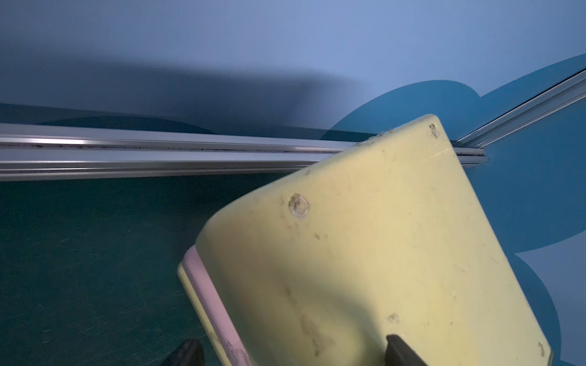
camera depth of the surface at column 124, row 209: 10.2 in
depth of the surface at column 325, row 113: 13.2 in
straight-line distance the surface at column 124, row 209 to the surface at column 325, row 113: 10.7 in
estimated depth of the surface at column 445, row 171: 6.6 in
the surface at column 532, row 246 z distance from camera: 20.0 in
